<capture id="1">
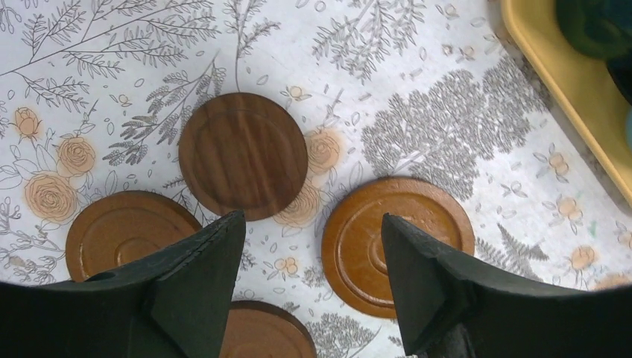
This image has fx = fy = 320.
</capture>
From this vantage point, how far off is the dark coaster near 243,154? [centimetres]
~22.0 centimetres
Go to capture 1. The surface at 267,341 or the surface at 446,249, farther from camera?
the surface at 267,341
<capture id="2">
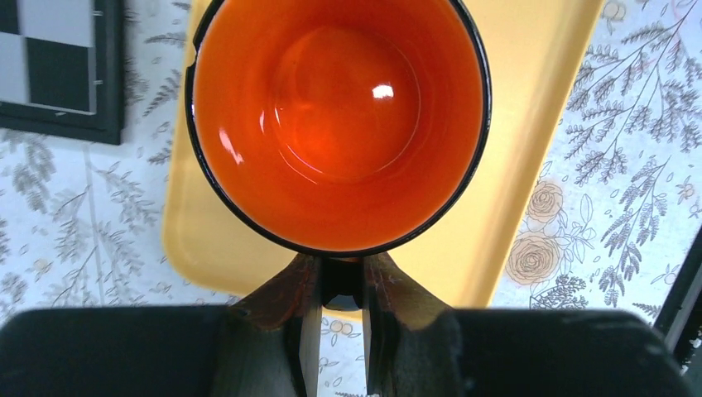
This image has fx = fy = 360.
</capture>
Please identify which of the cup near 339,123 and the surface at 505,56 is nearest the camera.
the cup near 339,123
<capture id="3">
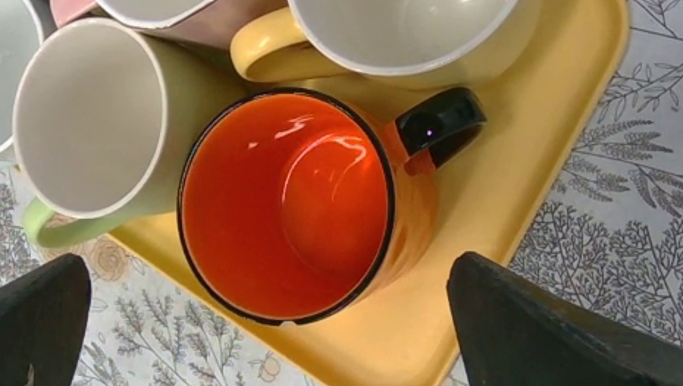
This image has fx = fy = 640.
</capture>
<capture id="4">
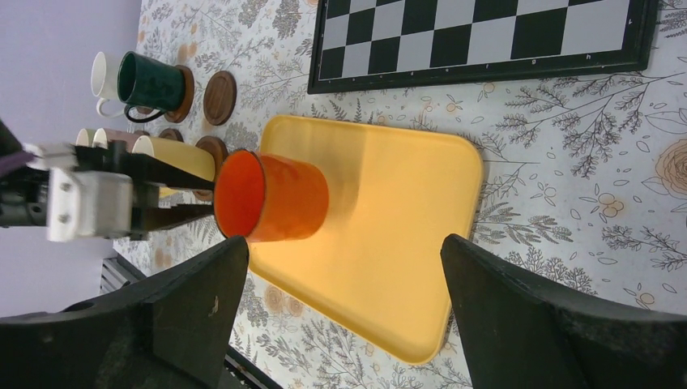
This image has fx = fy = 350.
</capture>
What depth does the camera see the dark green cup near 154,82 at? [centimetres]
~59.5 centimetres
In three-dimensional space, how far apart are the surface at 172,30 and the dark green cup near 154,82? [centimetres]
~18.0 centimetres
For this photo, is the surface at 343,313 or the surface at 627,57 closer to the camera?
the surface at 627,57
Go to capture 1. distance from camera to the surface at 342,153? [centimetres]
~22.4 centimetres
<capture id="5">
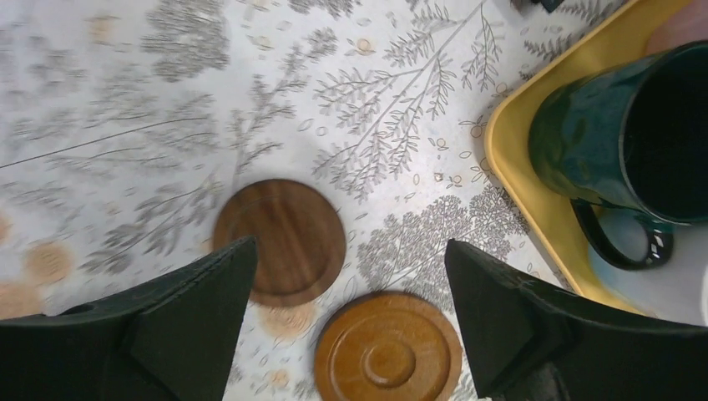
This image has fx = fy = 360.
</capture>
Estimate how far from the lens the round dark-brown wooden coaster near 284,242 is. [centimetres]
~24.3 centimetres
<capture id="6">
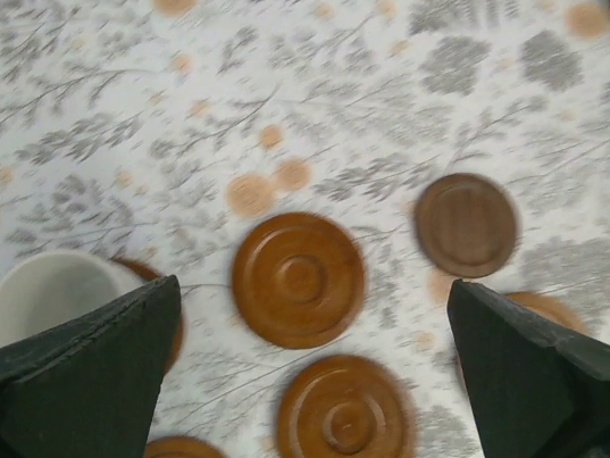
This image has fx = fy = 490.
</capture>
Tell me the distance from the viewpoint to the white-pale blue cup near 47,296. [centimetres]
~34.2 centimetres
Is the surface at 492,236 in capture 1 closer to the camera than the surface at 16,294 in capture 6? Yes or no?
yes
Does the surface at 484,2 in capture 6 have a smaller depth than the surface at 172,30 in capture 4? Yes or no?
yes
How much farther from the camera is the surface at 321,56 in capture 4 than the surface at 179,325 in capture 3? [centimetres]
6.2 centimetres
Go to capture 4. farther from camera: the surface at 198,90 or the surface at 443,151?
the surface at 198,90
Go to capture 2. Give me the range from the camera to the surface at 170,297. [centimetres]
~25.1 centimetres
